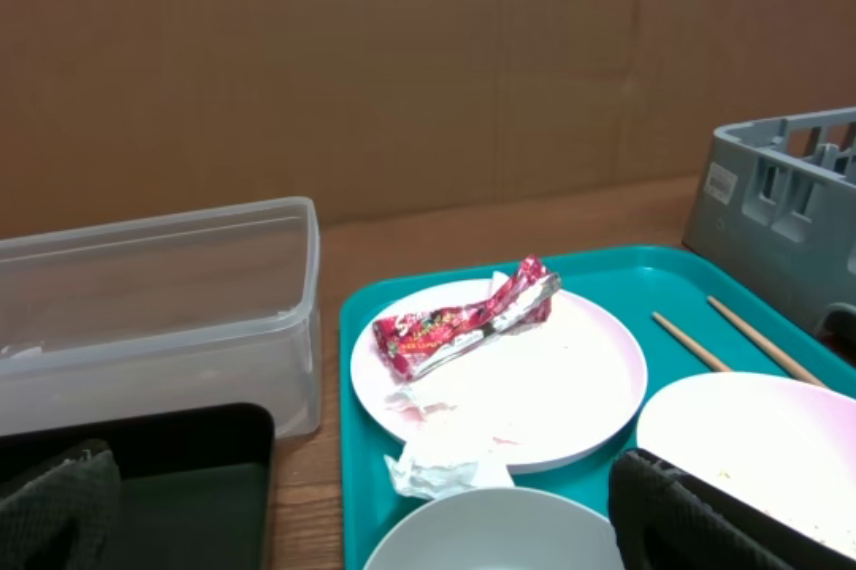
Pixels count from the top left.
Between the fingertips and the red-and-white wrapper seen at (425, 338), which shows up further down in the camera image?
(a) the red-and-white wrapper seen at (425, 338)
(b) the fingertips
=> b
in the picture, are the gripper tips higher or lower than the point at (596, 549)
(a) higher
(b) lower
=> a
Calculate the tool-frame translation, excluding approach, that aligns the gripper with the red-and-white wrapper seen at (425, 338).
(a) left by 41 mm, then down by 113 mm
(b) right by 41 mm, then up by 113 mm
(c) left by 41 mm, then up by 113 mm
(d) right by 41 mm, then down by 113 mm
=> d
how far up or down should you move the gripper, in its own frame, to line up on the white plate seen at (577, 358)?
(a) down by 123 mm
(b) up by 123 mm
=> a
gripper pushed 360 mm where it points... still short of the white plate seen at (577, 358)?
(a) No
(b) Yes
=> a
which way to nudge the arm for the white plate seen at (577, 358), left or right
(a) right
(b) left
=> a
